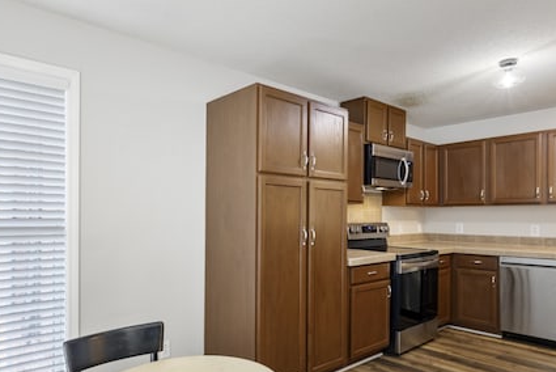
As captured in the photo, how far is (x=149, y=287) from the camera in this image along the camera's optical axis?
270 cm

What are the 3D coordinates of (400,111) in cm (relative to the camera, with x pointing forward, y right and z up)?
(445, 139, 82)

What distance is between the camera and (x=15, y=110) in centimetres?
230

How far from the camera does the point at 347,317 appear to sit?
324 cm

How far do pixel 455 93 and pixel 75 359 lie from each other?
3.88 meters

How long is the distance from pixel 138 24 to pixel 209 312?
6.89 feet

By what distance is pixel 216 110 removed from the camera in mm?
3034

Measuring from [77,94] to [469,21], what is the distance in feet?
8.22

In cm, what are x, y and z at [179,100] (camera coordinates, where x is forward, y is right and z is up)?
(299, -75, 64)

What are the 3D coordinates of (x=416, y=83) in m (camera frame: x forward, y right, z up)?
(3.64, 1.28, 0.93)

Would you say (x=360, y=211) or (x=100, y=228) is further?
(x=360, y=211)

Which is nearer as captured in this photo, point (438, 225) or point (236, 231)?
point (236, 231)

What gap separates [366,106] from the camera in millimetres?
4057

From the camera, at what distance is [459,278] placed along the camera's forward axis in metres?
4.43

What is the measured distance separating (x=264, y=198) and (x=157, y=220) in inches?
31.8

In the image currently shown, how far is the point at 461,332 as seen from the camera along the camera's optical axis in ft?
14.2

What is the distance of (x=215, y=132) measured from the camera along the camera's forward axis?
3.03 m

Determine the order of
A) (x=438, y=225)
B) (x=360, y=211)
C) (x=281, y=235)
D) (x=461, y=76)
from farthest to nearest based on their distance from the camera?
1. (x=438, y=225)
2. (x=360, y=211)
3. (x=461, y=76)
4. (x=281, y=235)

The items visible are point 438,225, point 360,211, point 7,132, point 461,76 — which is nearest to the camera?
point 7,132

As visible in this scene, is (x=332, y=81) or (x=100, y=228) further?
(x=332, y=81)

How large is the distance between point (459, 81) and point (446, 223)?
232 cm

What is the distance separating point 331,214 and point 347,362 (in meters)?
1.30

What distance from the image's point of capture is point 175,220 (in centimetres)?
289
